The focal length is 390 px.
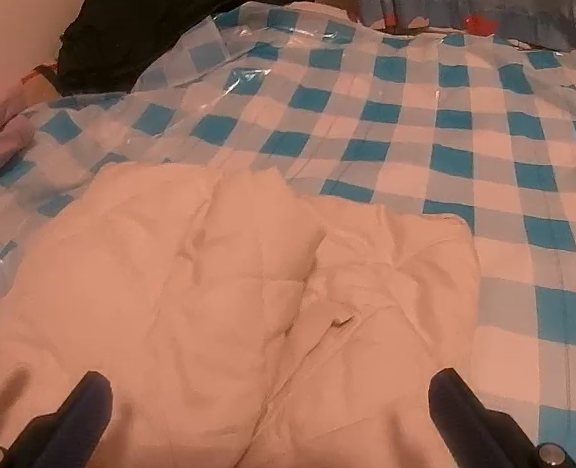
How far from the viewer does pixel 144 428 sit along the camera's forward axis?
12.2 cm

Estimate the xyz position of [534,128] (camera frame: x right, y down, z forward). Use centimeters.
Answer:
(35.3, -15.8, 45.7)

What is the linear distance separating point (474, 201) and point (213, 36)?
545mm

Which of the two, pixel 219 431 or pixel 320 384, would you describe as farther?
pixel 320 384

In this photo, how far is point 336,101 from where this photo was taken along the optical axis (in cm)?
57.6

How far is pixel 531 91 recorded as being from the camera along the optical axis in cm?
49.0

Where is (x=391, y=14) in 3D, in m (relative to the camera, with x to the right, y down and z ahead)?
(0.251, -0.532, 0.800)

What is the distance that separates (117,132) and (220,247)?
467mm

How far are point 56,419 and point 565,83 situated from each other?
717 mm

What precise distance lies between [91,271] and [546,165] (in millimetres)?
496

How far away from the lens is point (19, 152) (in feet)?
1.373

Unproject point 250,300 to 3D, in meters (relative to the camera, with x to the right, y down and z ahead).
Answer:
(-0.015, 0.027, 0.156)

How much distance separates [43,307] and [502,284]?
1.042 ft

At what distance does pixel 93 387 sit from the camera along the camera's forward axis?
0.090 metres

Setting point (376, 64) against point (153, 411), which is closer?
point (153, 411)

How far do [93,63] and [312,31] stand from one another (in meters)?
0.416

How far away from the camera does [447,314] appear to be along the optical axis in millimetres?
195

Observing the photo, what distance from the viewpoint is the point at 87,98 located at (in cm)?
59.9

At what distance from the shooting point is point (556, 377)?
203 mm

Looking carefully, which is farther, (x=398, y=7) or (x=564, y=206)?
(x=398, y=7)

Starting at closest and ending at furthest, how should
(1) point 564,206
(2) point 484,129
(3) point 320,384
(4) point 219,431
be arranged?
(4) point 219,431
(3) point 320,384
(1) point 564,206
(2) point 484,129

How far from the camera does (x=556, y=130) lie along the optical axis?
0.441 meters

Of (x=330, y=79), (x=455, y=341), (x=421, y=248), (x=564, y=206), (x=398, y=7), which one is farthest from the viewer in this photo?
(x=398, y=7)
